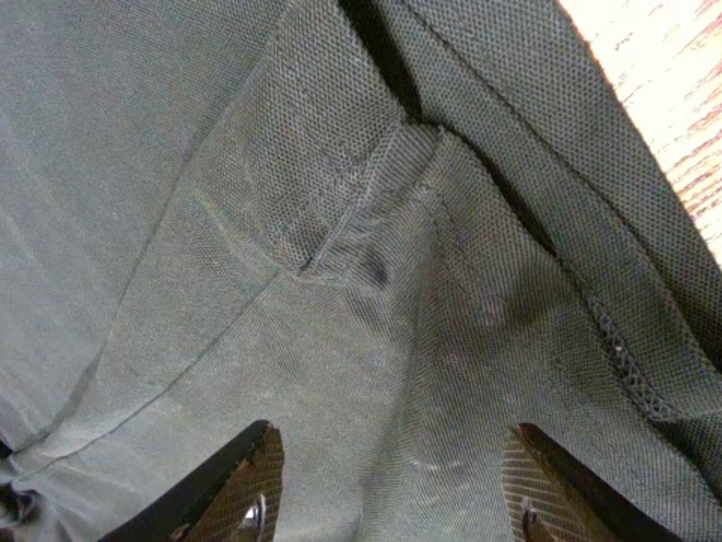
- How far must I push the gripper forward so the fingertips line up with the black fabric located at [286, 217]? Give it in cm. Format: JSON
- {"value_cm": 4.9}
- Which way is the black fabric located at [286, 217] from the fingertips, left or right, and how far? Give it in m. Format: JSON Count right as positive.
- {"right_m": -0.027}
